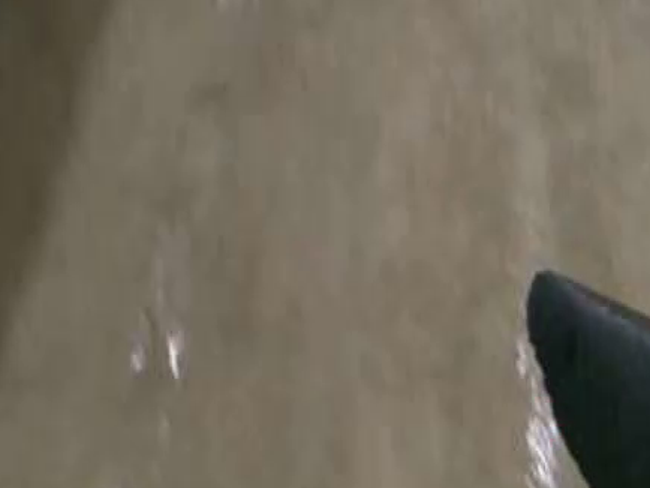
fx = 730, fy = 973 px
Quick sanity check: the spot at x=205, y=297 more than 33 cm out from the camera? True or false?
True.
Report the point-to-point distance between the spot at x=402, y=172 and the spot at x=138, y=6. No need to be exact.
Approximately 37 cm.
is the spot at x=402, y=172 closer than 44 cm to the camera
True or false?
False.
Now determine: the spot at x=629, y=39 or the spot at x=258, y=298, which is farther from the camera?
The spot at x=629, y=39.
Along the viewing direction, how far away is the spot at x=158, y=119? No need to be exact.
Approximately 83 cm.
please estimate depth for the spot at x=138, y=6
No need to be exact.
Approximately 93 cm.
